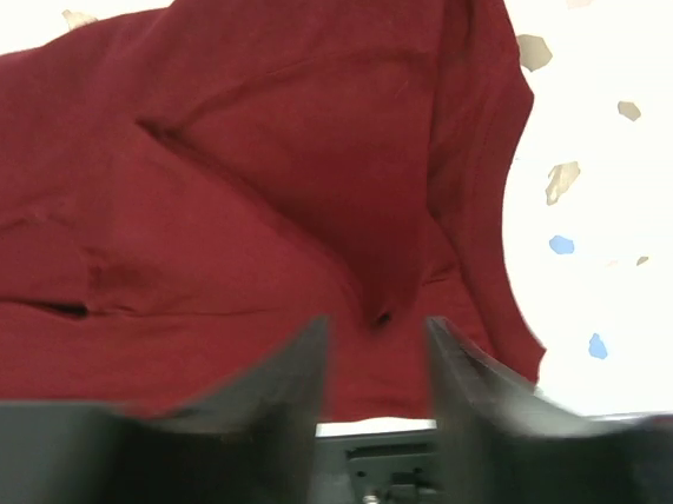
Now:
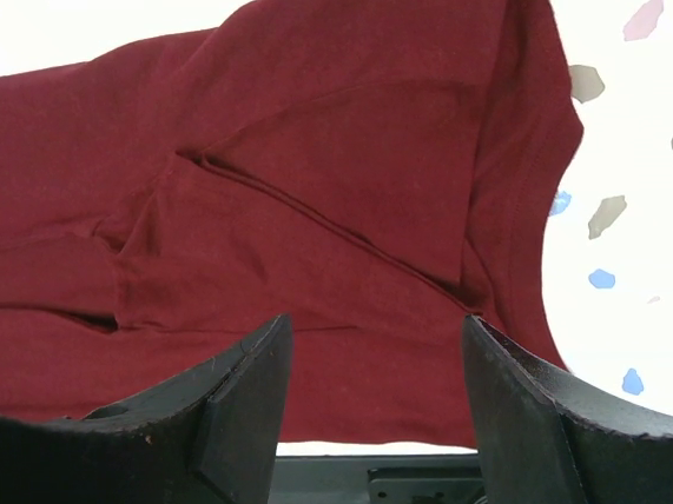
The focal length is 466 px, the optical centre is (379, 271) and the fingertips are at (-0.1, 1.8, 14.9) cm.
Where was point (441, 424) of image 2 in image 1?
[415, 398]
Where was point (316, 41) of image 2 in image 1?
[269, 13]
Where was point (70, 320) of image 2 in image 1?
[37, 309]
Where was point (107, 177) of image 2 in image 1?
[68, 159]
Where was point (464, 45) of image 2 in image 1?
[412, 13]
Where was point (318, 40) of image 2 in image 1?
[271, 12]
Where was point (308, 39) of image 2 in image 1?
[261, 11]
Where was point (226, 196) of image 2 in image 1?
[188, 174]
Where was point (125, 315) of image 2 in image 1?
[95, 300]
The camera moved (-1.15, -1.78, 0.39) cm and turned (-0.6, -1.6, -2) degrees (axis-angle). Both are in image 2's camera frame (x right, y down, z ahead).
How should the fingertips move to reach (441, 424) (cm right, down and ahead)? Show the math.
In image 1: (415, 398)
Lens distortion: small
Corrected for the turn = (415, 398) rotated by (0.6, 1.6, 2) degrees = (424, 394)
Shift in y = 394 − 424 = -30 px
Pixels from centre = 394 − 271 = 123 px
Depth = (focal length × move down − pixels from centre × move ahead) / shift = (466 × (-1.78) − 123 × 0.39) / (-30) = (-829.48 − 47.97) / (-30) = -877.45 / (-30) = 29.2 cm
Right of the camera = (x − centre x) × depth / focal length = (441 − 379) × 29.2 / 466 = 3.9 cm
Down from the camera = (y − centre y) × depth / focal length = (424 − 271) × 29.2 / 466 = 9.6 cm
From the fingertips = (right, down, depth) − fingertips = (3.9, 9.6, 29.2) − (-0.1, 1.8, 14.9) = (4.0, 7.8, 14.3) cm
Between the fingers? no
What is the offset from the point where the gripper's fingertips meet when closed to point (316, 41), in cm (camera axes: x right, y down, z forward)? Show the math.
In image 1: (269, 13)
Lens distortion: small
Corrected for the turn = (269, 13) rotated by (0.6, 1.6, 2) degrees = (291, 5)
Shift in y = 5 − 41 = -36 px
Pixels from centre = 5 − 271 = -266 px
Depth = (focal length × move down − pixels from centre × move ahead) / shift = (466 × (-1.78) − (-266) × 0.39) / (-36) = (-829.48 − (-103.74)) / (-36) = -725.74 / (-36) = 20.2 cm
Right of the camera = (x − centre x) × depth / focal length = (316 − 379) × 20.2 / 466 = -2.7 cm
Down from the camera = (y − centre y) × depth / focal length = (41 − 271) × 20.2 / 466 = -10.0 cm
From the fingertips = (right, down, depth) − fingertips = (-2.7, -10.0, 20.2) − (-0.1, 1.8, 14.9) = (-2.6, -11.8, 5.3) cm
Between the fingers? no
